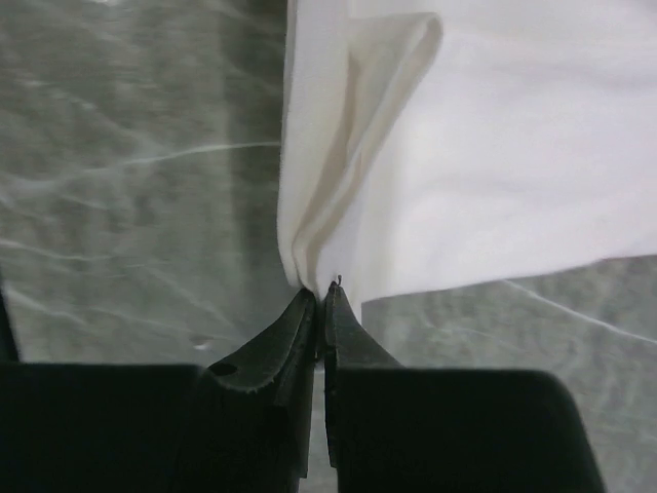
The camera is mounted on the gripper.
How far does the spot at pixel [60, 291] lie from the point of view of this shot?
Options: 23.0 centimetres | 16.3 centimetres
16.3 centimetres

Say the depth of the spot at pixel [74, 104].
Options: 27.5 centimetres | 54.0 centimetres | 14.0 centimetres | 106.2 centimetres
14.0 centimetres

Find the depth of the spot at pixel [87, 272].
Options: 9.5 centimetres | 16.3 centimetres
16.3 centimetres

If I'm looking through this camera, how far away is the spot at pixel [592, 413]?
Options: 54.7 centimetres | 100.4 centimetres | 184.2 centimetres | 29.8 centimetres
29.8 centimetres

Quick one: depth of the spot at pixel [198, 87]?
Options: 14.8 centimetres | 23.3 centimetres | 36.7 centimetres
14.8 centimetres

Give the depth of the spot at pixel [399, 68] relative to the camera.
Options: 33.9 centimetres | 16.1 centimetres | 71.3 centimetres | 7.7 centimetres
16.1 centimetres

